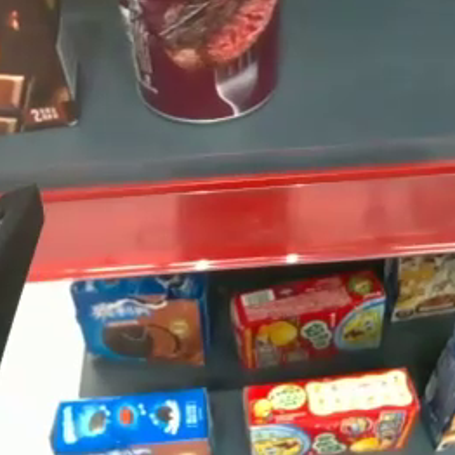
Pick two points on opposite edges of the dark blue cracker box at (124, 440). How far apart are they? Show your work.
Actual span ≈ 13.6 cm
Opposite edges: (53, 447), (209, 433)
Span in the image = √((209 - 53)² + (447 - 433)²) = 157 px
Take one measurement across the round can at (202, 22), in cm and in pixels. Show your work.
Actual span ≈ 6.2 cm
Opposite edges: (125, 22), (278, 22)
Span in the image = 278 - 125 = 153 px
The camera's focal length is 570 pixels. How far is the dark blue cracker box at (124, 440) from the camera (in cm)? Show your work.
Distance from the camera = focal length × actual span / span in the image = 570 × 13.6 / 157 = 49.4 cm
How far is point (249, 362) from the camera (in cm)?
62.2
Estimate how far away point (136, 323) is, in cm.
60.6
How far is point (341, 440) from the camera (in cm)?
53.4
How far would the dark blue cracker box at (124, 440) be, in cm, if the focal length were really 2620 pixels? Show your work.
Distance from the camera = focal length × actual span / span in the image = 2620 × 13.6 / 157 = 227.0 cm
